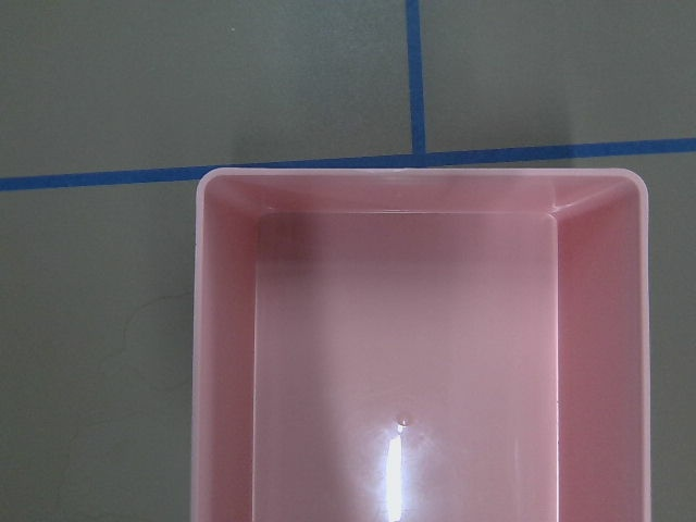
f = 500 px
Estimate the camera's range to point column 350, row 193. 0.321 meters
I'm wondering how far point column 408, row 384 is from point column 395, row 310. 0.056 meters
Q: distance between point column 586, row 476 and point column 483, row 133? 0.249 meters
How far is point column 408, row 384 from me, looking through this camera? 0.373 meters
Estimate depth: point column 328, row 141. 0.384 meters
